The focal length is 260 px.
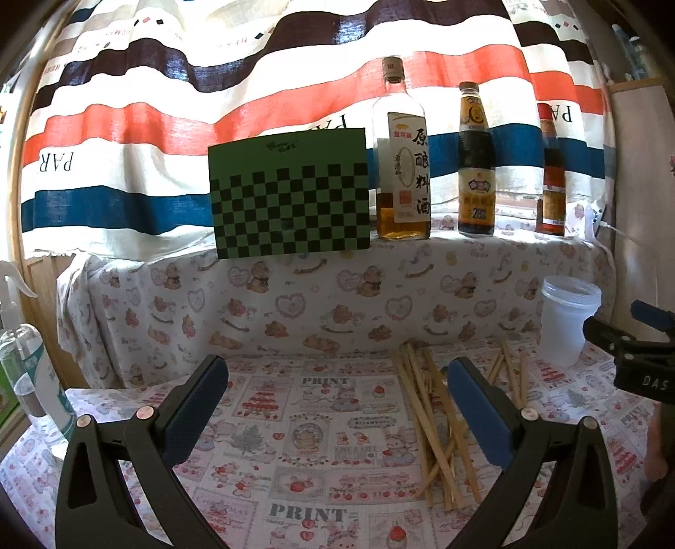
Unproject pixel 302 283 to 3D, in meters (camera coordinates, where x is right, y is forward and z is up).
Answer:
(-0.039, 0.302, -0.002)

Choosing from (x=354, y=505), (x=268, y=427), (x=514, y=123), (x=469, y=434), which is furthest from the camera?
(x=514, y=123)

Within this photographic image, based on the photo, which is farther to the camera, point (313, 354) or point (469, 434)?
point (313, 354)

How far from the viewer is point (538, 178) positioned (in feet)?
0.885

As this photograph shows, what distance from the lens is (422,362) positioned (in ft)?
1.009

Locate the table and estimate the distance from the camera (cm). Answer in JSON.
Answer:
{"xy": [295, 485], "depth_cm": 15.1}

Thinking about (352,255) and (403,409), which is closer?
(403,409)

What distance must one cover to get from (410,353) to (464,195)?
9.36 inches

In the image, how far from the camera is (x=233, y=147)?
0.237 m

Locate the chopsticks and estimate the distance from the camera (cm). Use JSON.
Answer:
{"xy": [430, 418], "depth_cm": 21.1}

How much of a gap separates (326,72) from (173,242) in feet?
1.134

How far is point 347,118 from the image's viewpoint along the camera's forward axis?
0.322 m

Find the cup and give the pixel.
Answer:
[568, 326]

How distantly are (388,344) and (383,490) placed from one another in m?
0.203

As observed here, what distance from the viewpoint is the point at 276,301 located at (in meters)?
0.306

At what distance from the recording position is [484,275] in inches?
12.20

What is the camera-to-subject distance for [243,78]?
0.949ft

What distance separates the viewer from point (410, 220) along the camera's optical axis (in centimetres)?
30.7

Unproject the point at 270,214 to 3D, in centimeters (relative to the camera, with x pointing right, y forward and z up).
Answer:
(-7.0, 26.4, 7.2)

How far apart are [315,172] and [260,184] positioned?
59mm
